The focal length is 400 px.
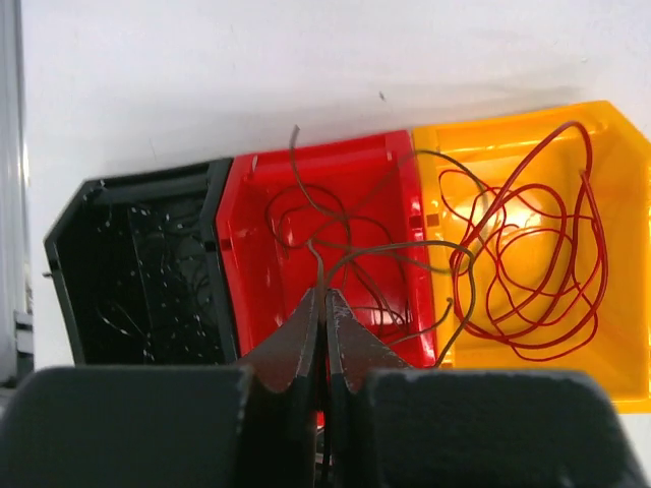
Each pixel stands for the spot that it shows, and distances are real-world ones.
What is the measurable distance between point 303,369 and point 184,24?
302 mm

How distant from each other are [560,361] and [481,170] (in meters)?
0.14

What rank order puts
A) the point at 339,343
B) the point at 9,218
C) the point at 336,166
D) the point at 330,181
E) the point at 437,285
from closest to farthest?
1. the point at 339,343
2. the point at 437,285
3. the point at 336,166
4. the point at 330,181
5. the point at 9,218

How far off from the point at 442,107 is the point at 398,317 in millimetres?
153

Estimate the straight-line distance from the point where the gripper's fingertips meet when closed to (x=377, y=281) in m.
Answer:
0.15

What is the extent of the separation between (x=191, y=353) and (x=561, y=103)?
0.33m

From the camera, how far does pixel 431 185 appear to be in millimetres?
214

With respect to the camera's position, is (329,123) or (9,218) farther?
(9,218)

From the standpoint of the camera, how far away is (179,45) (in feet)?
0.96

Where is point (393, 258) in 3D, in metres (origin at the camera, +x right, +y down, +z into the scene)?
(0.047, 0.006, 0.290)

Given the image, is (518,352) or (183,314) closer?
(518,352)

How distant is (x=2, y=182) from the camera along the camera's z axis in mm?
343

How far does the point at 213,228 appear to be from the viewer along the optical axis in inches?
9.19

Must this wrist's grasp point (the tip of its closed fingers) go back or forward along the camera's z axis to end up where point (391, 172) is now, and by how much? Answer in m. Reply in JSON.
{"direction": "forward", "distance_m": 0.100}

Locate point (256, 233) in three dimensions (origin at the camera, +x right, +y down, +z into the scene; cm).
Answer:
(-4.8, -1.1, 26.9)

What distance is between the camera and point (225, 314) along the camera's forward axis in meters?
0.24

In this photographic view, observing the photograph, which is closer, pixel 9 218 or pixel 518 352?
pixel 518 352

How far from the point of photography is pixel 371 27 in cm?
27.1

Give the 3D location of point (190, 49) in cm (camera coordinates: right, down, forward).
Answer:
(-10.2, -14.8, 29.2)

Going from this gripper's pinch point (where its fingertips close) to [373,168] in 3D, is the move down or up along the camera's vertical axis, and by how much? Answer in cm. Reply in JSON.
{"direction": "up", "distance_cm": 6.8}

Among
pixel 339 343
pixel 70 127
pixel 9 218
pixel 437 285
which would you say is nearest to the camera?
pixel 339 343

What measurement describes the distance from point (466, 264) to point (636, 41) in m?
0.17

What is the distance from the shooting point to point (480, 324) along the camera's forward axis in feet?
0.95

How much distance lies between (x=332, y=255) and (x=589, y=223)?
17.4cm

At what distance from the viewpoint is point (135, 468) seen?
0.03 m

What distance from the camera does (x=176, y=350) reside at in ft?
1.07

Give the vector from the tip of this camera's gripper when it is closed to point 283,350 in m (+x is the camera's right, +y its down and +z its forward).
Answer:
(-0.008, 0.005, -0.062)
